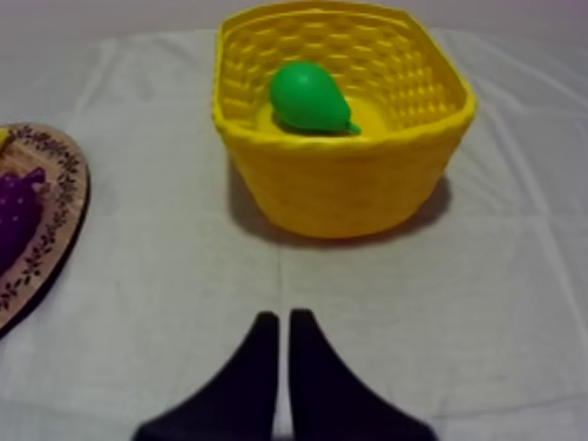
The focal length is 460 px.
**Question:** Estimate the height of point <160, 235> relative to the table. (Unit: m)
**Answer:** Its height is 0.000 m.

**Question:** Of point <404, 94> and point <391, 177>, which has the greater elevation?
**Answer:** Point <391, 177> is higher.

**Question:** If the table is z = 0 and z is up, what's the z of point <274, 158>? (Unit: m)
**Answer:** Its height is 0.088 m.

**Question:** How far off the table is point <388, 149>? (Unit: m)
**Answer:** Its height is 0.098 m.

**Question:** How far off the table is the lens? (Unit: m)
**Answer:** It's 0.264 m up.

